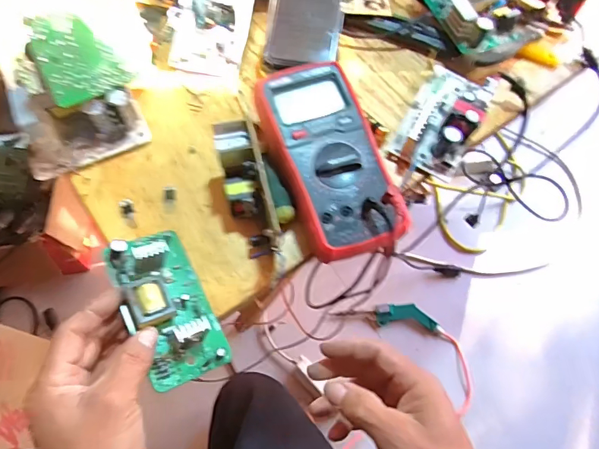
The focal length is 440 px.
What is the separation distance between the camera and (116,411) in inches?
10.67

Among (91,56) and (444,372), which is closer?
(91,56)

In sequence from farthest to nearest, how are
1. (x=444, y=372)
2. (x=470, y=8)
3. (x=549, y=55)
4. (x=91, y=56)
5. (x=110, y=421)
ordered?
(x=444, y=372)
(x=549, y=55)
(x=470, y=8)
(x=91, y=56)
(x=110, y=421)

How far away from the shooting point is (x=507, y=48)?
0.46 metres

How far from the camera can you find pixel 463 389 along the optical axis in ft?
2.83

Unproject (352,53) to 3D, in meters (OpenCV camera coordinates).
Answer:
(0.059, -0.191, 0.486)

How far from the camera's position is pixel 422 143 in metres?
0.43

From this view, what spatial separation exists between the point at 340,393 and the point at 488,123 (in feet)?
1.01

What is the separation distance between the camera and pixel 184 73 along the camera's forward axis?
1.525 ft

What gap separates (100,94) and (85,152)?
5.8 centimetres

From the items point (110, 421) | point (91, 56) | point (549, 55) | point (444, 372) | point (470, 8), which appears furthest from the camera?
point (444, 372)

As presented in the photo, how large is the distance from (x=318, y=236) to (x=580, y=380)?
30.45 inches

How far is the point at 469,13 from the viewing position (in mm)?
439

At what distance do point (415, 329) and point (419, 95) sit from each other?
586 mm

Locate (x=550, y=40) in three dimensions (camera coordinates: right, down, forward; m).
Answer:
(0.298, -0.219, 0.516)

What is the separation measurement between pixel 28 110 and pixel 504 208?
3.121 feet

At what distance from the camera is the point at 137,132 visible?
0.43 metres

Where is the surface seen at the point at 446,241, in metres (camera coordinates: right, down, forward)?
(0.329, 0.038, 0.974)

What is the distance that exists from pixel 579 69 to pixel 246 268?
1.414 feet

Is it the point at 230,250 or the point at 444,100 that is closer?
the point at 230,250

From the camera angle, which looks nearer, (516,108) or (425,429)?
(425,429)

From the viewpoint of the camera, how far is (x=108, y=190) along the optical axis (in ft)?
1.35

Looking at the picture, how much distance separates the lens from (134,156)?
0.43m
